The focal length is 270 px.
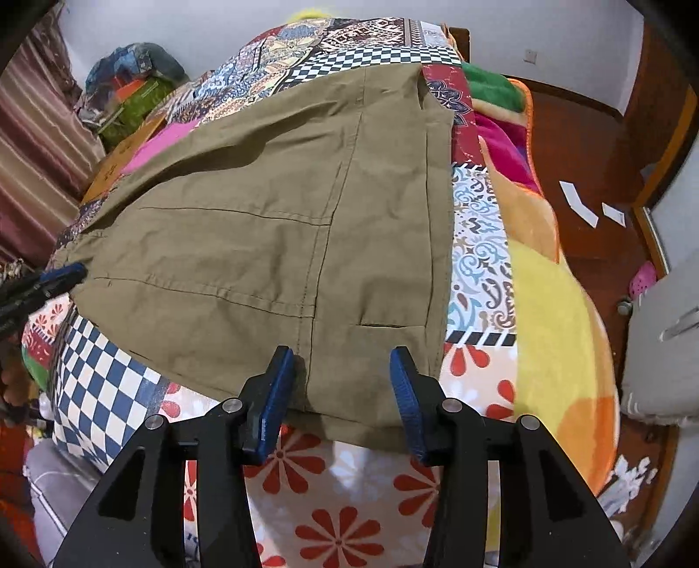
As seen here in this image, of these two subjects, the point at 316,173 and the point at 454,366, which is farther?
the point at 316,173

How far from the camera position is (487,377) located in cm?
11.4

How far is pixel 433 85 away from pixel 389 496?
38.5cm

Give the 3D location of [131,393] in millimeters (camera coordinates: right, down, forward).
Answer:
(-115, 57, 107)

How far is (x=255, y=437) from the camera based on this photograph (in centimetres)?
6.7

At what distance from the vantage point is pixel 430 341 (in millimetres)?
126

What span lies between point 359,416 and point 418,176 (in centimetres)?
16.4

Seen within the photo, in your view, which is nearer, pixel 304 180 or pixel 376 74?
pixel 304 180

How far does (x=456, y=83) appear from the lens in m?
0.24

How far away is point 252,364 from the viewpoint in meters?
0.12

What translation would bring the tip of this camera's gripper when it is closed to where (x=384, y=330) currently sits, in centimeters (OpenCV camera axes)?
(2.0, -1.7, 0.1)

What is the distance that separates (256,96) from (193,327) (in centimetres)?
34.2

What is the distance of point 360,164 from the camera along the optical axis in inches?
7.26

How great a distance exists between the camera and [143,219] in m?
0.17

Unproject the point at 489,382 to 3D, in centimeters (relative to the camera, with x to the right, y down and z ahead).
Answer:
(7.2, 4.5, 11.2)

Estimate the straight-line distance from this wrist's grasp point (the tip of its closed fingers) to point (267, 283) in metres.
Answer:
0.06

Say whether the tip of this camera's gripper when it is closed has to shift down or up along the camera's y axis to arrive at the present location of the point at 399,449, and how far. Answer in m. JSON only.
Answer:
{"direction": "down", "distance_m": 0.035}

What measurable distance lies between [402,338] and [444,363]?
2.5cm

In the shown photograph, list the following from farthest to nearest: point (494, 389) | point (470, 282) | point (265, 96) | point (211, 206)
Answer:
point (265, 96)
point (211, 206)
point (470, 282)
point (494, 389)

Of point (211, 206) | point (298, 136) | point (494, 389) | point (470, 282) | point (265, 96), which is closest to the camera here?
point (494, 389)

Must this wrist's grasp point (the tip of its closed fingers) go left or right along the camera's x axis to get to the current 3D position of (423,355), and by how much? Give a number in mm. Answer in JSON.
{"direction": "right", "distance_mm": 38}

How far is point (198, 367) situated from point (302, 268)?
7.9 centimetres

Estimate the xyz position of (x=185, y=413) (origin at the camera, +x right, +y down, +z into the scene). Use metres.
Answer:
(-0.077, 0.061, 0.107)

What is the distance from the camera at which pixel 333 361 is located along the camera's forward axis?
12.5 centimetres

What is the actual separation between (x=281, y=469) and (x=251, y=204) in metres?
0.16

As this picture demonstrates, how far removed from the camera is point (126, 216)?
178mm

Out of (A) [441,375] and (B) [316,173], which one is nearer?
(A) [441,375]
